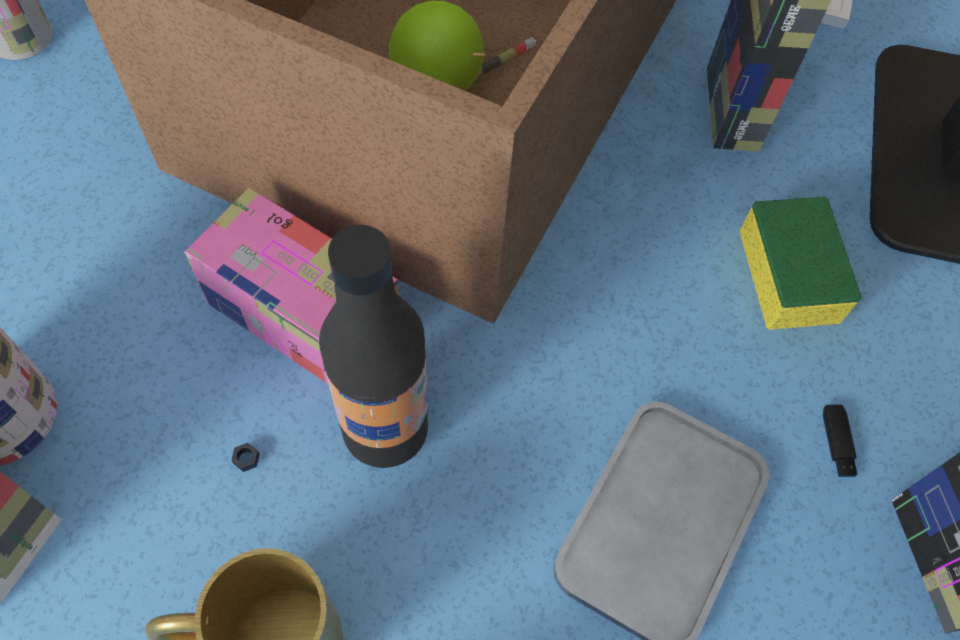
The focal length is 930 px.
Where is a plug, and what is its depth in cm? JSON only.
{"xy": [840, 440], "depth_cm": 64.9}
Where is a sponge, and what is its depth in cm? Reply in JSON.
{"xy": [798, 263], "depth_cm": 67.8}
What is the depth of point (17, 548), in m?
0.576
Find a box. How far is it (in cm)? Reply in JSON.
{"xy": [268, 276], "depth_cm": 61.8}
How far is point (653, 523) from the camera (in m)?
0.622
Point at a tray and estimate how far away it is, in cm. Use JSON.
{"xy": [662, 525], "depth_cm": 62.1}
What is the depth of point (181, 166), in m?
0.721
